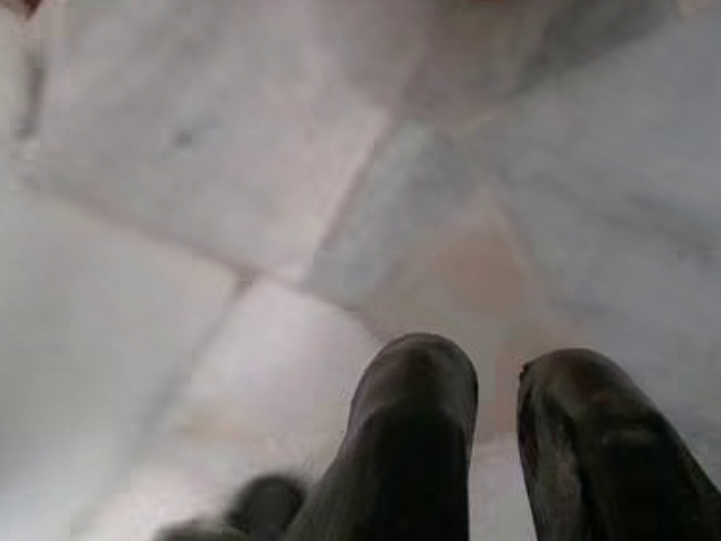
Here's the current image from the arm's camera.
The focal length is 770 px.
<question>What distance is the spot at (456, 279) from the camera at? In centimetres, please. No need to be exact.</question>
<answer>Its depth is about 63 centimetres.</answer>
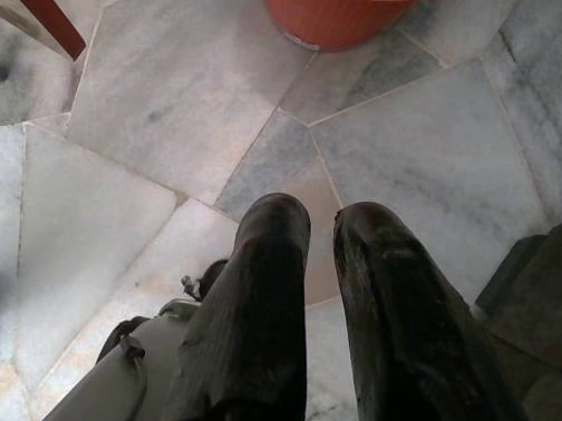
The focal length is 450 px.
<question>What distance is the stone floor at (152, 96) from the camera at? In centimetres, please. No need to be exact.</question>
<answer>Its depth is about 63 centimetres.</answer>
